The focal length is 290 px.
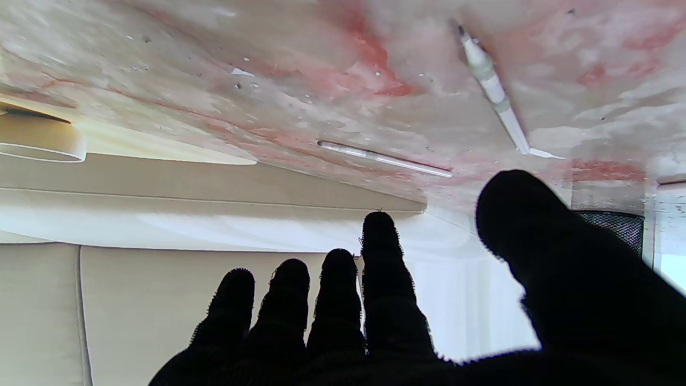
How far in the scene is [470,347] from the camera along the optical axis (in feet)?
2.131

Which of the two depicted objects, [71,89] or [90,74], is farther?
[71,89]

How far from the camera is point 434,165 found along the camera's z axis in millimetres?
338

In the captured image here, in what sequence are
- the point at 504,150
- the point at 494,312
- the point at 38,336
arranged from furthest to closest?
the point at 494,312, the point at 38,336, the point at 504,150

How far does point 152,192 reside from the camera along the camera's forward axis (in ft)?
1.453

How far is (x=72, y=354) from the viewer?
36.7cm

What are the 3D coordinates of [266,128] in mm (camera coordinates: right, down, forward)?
(-72, -68, 318)

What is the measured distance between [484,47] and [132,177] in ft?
1.585

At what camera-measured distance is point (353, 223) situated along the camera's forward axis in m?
0.561

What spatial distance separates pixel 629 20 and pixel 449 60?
0.213 ft

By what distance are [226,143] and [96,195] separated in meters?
0.199

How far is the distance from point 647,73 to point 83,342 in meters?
0.581

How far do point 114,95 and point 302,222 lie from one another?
1.047ft

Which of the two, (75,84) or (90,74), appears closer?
(90,74)

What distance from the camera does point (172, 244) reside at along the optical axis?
433mm

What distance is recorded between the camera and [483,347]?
67.1 centimetres

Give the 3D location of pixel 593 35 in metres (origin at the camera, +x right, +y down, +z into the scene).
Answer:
(0.102, -0.062, 0.113)

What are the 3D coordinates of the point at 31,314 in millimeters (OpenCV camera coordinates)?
(-376, 154, 358)

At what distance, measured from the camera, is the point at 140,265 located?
0.415 metres

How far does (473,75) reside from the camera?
153mm

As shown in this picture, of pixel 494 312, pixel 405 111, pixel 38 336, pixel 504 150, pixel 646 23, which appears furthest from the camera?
pixel 494 312

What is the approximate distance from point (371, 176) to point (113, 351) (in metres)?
0.431

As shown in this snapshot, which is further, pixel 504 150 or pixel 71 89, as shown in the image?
pixel 71 89
